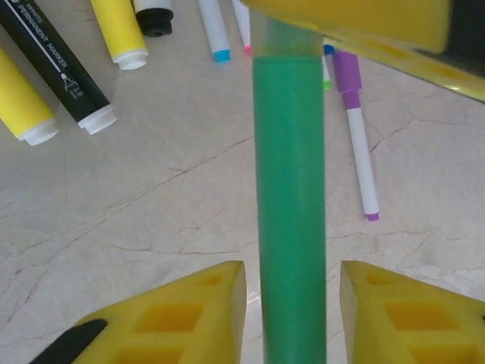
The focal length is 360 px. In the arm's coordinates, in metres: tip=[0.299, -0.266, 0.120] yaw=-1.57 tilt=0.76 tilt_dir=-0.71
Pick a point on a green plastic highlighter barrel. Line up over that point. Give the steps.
Green plastic highlighter barrel: at (289, 216)
Where the gripper would land: (293, 280)
Gap right in the picture ~ -0.008 m
Gap up in the picture ~ 0.018 m
Picture right, in the arm's axes = (cos(yaw), sin(yaw)) = (cos(-1.57), sin(-1.57)) = (0.001, -1.000)
Picture up, in the arm's axes = (-sin(yaw), cos(yaw)) = (1.000, 0.001)
Move = gap right * picture right + gap up * picture up = -0.008 * (0.001, -1.000) + 0.018 * (1.000, 0.001) = (0.018, 0.008) m
Goal = tip + move = (0.299, -0.266) + (0.018, 0.008) = (0.317, -0.258) m
Distance to move = sqrt(0.018**2 + 0.008**2) = 0.01970 m
Lined up already (within 0.02 m)? 0.01970 < 0.02, so yes
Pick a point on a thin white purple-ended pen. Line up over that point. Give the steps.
Thin white purple-ended pen: at (359, 152)
Where the gripper would land: (293, 280)
Gap right in the picture ~ 0.106 m
Gap up in the picture ~ 0.042 m
Picture right, in the arm's axes = (cos(yaw), sin(yaw)) = (cos(-1.57), sin(-1.57)) = (0.001, -1.000)
Picture up, in the arm's axes = (-sin(yaw), cos(yaw)) = (1.000, 0.001)
Move = gap right * picture right + gap up * picture up = 0.106 * (0.001, -1.000) + 0.042 * (1.000, 0.001) = (0.042, -0.106) m
Goal = tip + move = (0.299, -0.266) + (0.042, -0.106) = (0.341, -0.372) m
Distance to move = sqrt(0.042**2 + (-0.106)**2) = 0.114 m
Lined up already (within 0.02 m)? 0.114 >= 0.02, so no
